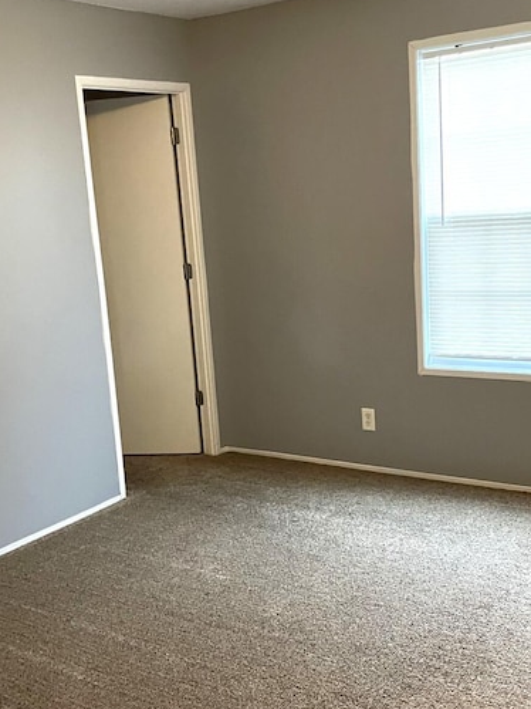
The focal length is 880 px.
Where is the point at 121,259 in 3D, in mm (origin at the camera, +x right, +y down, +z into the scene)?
(-836, -550, 5107)

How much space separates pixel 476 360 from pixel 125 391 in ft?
6.93

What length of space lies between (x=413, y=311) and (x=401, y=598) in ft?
5.25

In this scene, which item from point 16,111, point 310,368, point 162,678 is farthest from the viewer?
point 310,368

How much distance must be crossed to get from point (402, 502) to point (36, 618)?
5.87ft

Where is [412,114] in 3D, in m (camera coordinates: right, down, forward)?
(0.69, -1.12, 4.17)

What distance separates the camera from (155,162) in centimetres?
490

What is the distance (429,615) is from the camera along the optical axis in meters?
3.06

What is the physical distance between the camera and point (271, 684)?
8.82ft

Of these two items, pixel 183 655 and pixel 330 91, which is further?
pixel 330 91

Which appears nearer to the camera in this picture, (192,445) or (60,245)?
(60,245)

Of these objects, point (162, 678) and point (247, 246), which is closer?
point (162, 678)

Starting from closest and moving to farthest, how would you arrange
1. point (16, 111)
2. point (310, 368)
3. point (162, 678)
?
point (162, 678) → point (16, 111) → point (310, 368)

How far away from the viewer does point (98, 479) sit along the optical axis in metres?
4.37

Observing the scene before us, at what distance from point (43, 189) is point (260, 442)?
6.24 ft

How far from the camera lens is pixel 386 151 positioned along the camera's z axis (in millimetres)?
4270

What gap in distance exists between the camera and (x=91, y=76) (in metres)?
4.24

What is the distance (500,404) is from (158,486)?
1804mm

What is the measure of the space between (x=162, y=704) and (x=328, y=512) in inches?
64.3

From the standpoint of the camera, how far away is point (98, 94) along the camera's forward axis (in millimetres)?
4952

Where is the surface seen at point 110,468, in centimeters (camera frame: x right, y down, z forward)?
(-79, 58, 443)

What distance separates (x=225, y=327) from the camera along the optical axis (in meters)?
5.04

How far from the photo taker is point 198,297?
197 inches
